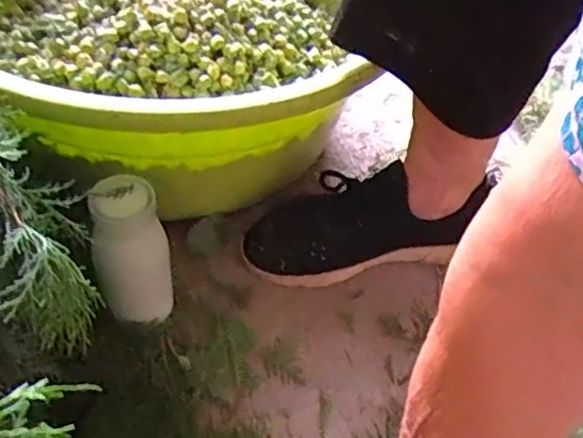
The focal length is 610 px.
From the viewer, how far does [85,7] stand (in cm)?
57.5

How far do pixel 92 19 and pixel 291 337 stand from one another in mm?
339

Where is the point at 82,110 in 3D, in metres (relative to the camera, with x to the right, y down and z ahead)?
(-0.137, -0.071, 0.402)

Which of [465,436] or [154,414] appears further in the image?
[154,414]

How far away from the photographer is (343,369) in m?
0.512

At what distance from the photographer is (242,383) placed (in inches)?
19.25

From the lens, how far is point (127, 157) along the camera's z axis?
0.470m

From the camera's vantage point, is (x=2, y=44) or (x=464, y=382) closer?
(x=464, y=382)

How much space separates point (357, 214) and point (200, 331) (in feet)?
0.552

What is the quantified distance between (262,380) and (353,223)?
6.13 inches

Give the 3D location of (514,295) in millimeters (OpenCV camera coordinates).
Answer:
(87, 30, 240)

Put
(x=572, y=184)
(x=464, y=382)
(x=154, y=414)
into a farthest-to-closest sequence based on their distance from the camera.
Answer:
(x=154, y=414)
(x=464, y=382)
(x=572, y=184)

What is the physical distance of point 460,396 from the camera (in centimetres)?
26.4

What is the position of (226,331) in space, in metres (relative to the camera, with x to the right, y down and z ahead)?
(-0.054, 0.094, 0.514)

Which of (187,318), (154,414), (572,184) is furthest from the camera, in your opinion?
(187,318)

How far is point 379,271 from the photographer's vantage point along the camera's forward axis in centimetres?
57.7

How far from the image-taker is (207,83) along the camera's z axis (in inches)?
20.29

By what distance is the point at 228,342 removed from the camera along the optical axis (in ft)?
1.650

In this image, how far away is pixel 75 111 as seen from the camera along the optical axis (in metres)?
0.402

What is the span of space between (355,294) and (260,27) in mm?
261

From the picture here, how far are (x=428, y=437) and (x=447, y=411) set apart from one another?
0.069ft

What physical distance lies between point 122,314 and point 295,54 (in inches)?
11.29
